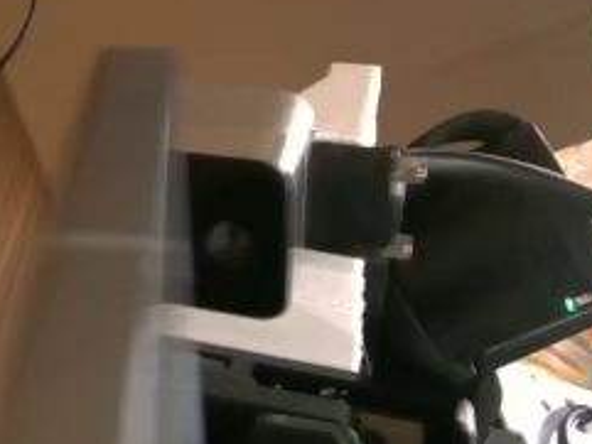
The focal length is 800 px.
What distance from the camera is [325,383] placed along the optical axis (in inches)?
7.14

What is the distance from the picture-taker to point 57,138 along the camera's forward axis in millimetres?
903

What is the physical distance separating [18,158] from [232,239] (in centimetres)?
75.8

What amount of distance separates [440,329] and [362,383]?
5.8 centimetres

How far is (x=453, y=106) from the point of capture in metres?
0.952

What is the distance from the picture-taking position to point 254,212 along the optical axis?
0.146 meters

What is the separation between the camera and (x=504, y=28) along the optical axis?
36.04 inches

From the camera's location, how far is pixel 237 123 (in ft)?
0.467

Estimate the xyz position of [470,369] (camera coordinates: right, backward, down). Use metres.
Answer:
(0.047, -0.240, 0.041)

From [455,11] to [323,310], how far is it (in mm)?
776

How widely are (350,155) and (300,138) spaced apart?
0.035ft

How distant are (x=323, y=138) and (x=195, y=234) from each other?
1.16 inches

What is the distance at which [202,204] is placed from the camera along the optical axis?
0.147m

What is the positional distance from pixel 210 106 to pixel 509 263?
11.6cm

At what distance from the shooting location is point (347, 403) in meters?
0.181

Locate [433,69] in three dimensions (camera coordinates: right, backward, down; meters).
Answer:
(0.144, -0.927, -0.167)

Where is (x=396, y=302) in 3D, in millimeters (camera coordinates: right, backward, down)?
(27, -235, 23)

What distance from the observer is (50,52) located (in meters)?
0.853
